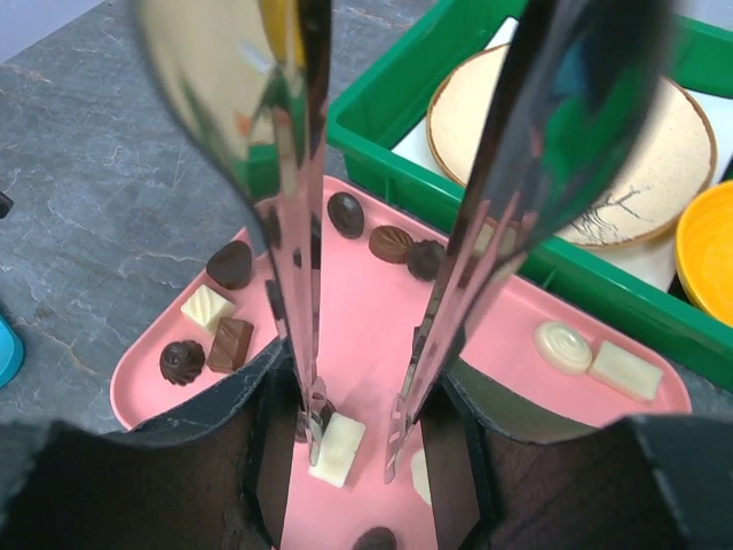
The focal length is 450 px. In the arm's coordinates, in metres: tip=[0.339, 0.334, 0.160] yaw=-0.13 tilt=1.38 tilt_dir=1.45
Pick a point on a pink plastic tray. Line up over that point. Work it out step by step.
Pink plastic tray: pixel (372, 300)
Going straight down, the gripper lands at: (370, 424)
Offset right in the picture ~ 0.004 m
Offset up in the picture ~ 0.081 m
Picture right, in the arm's axes = (cos(yaw), sin(yaw)) = (cos(-0.13), sin(-0.13)) = (0.992, -0.130)
Picture up, in the arm's axes = (-sin(yaw), cos(yaw)) = (0.130, 0.992)
Move = offset right * picture right + offset up * picture up = 0.004 * (0.992, -0.130) + 0.081 * (0.130, 0.992) = (0.014, 0.080) m
Target = tip + move = (0.339, 0.334) + (0.014, 0.080) = (0.353, 0.414) m
Distance to move = sqrt(0.014**2 + 0.080**2) = 0.081 m
Lined up before the move (within 0.02 m)? 0.081 >= 0.02, so no
